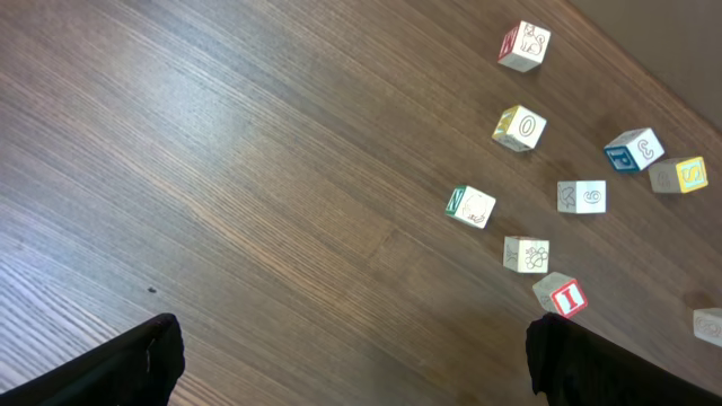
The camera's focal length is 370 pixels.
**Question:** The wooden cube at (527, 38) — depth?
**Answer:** Approximately 0.329 m.

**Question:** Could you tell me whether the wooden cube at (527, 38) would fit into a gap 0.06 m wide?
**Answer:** yes

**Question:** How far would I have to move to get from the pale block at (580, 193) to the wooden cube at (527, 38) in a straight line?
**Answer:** The distance is about 0.150 m.

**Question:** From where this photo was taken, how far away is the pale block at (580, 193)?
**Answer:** Close to 0.340 m.

